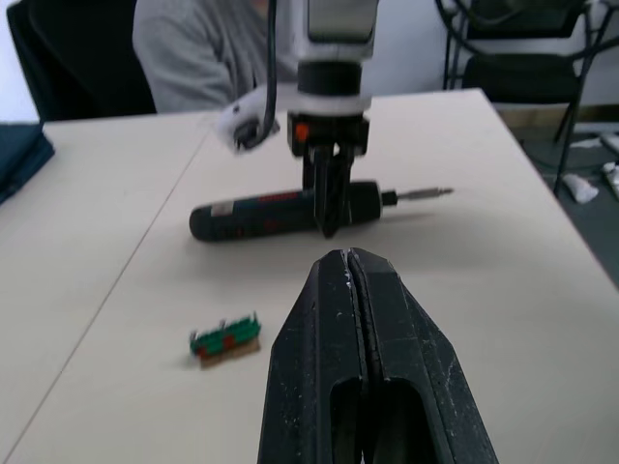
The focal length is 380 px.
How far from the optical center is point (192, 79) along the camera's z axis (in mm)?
725

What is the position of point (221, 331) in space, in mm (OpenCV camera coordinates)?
(-58, 67, 252)

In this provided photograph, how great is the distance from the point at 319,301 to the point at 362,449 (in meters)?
0.026

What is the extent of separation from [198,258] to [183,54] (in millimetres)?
531

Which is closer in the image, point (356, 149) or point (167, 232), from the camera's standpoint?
point (356, 149)

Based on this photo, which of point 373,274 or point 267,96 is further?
point 267,96

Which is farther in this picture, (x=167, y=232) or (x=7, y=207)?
(x=7, y=207)

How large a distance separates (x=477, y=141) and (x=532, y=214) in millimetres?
145

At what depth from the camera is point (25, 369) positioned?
0.271 metres

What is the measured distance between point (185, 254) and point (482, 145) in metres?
0.344

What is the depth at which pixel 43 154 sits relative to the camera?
1.640 ft

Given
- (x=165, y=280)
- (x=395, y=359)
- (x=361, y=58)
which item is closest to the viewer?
(x=395, y=359)

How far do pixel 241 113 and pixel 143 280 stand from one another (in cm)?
16.8

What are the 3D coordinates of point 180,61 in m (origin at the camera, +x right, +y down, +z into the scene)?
(-0.243, -0.317, 0.711)

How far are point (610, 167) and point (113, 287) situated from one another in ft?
5.051

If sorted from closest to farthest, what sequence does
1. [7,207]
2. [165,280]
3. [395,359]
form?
[395,359] → [165,280] → [7,207]

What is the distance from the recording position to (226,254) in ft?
1.106

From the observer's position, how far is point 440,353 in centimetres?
6.4

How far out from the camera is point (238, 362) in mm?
249

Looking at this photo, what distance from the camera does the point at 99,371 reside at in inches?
10.23

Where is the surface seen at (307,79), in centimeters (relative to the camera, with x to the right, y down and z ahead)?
(-0.2, -10.3, 26.0)

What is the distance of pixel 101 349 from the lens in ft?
0.903

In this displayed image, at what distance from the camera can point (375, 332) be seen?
0.063 m
